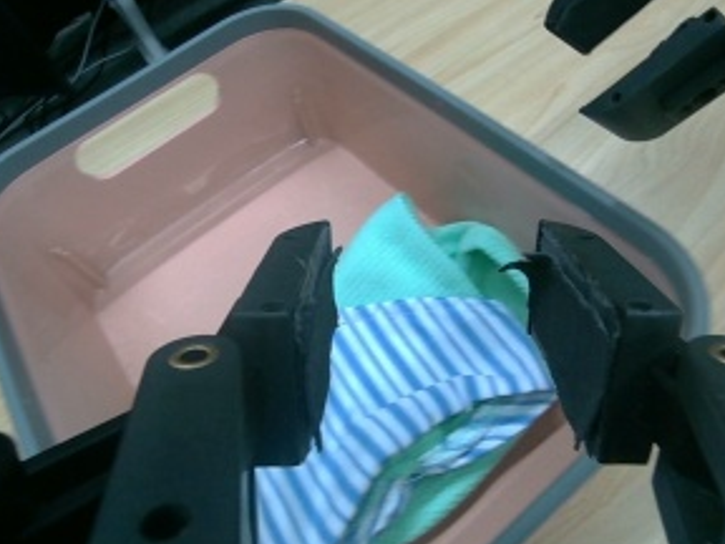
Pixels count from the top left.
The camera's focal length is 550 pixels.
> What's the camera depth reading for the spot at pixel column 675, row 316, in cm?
From where the picture was taken, the spot at pixel column 675, row 316 is about 7.3 centimeters away.
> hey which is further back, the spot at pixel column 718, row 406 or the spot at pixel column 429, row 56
Given the spot at pixel column 718, row 406 and the spot at pixel column 429, row 56, the farther one from the lens is the spot at pixel column 429, row 56.
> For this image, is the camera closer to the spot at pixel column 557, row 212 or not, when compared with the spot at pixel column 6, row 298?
Yes
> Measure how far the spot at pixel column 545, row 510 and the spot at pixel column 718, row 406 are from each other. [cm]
distance from the spot at pixel column 545, row 510 to the spot at pixel column 718, row 406 is roughly 8.5 centimeters
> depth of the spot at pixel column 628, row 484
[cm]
The picture puts the spot at pixel column 628, row 484 at a depth of 20.7 centimeters.
